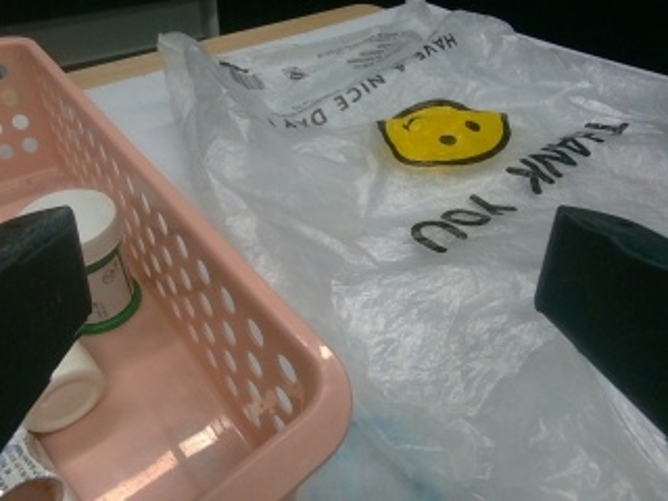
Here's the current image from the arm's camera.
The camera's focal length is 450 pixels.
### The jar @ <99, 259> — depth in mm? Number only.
176

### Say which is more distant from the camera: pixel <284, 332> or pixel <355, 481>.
pixel <355, 481>

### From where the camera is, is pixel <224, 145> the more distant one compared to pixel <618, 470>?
yes

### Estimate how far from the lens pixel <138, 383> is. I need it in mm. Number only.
186

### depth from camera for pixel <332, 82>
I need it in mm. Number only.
417

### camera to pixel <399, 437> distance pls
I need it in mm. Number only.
184

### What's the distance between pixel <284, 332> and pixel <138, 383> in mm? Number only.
105

